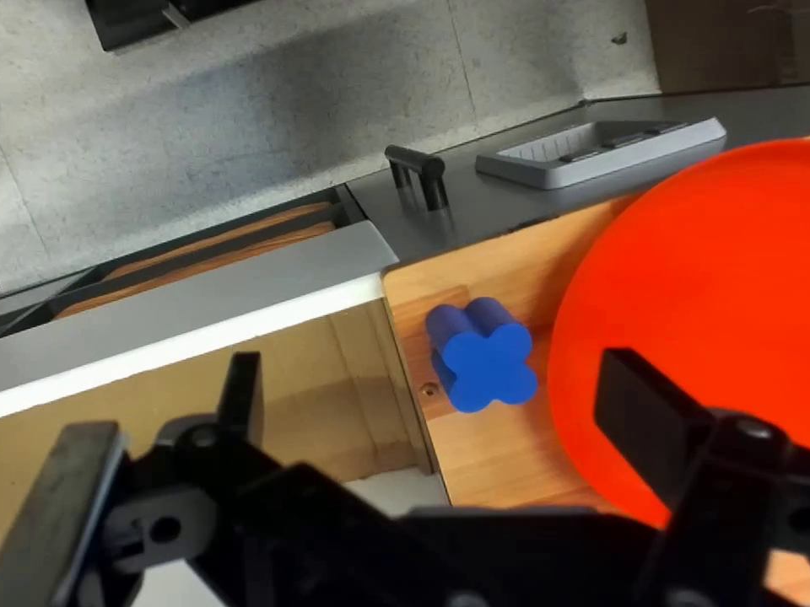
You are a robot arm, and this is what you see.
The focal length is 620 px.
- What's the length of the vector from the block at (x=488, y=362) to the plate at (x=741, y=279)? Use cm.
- About 14.0 cm
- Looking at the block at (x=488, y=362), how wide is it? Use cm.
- About 4.6 cm
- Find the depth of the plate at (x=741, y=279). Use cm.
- About 29.7 cm
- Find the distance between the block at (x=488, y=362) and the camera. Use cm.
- About 26.2 cm
